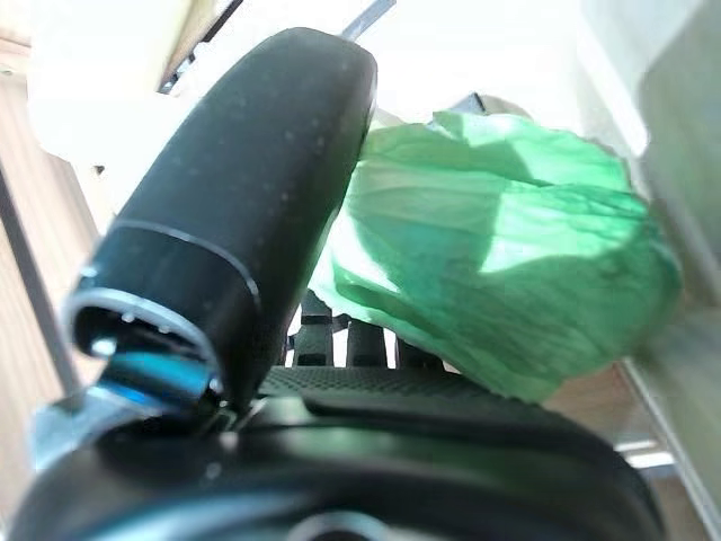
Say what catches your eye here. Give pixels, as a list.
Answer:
- leaves (496, 248)

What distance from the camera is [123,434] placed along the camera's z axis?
0.046 m
